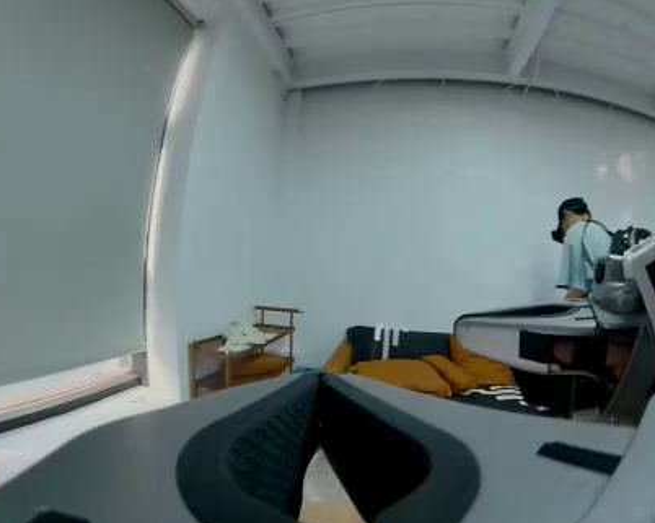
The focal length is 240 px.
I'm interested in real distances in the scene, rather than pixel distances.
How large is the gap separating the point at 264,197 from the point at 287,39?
1.554 metres

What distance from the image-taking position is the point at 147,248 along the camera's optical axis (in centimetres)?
124.9

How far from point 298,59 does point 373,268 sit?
2.247m

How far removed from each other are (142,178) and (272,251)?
1341 mm

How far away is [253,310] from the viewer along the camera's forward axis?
202.9 cm

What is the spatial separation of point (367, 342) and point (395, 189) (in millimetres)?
1396

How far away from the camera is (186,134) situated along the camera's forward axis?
1.210 m

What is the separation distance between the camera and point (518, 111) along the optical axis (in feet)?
5.972

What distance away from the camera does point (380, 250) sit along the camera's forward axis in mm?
2173

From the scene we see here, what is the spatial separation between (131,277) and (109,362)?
2.015ft

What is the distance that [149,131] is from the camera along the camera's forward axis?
44.74 inches

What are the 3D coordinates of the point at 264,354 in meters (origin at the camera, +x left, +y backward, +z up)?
(0.447, -1.686, -0.671)

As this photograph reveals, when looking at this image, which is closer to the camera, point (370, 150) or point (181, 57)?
point (181, 57)

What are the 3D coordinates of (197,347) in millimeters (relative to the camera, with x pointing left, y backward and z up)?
(749, -1297, -509)

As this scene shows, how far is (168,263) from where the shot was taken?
48.27 inches

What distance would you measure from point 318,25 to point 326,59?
1.452ft

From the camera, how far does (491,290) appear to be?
1.930m

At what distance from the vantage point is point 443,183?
2.029 meters

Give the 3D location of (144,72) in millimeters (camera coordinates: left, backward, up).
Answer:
(1057, -992, 1089)

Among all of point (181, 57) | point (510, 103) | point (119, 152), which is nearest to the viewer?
point (119, 152)

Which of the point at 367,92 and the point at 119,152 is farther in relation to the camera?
the point at 367,92

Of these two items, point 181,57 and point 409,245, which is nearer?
point 181,57

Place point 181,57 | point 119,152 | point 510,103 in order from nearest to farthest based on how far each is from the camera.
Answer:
point 119,152 < point 181,57 < point 510,103
